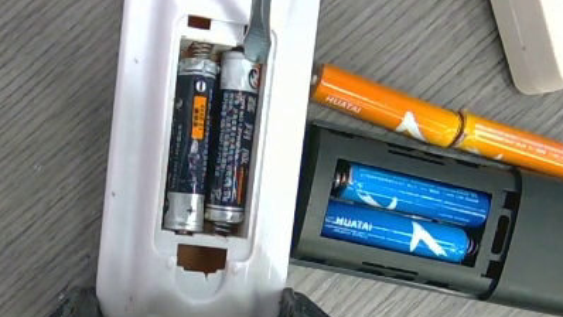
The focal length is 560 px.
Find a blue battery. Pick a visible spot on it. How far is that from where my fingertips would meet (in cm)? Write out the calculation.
Where the fingertips would meet: pixel (192, 304), depth ≈ 14.9 cm
Blue battery: pixel (350, 222), depth ≈ 15.0 cm
Forward = object depth - fingertip depth = 15.0 - 14.9 = 0.1 cm
Right of the fingertips ≈ 4.2 cm
Down from the fingertips ≈ -2.2 cm
Total distance = √(forward² + right² + down²) = √(0.1² + 4.2² + (-2.2)²) = 4.7 cm
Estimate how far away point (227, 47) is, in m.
0.13
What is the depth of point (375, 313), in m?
0.17
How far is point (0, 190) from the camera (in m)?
0.15
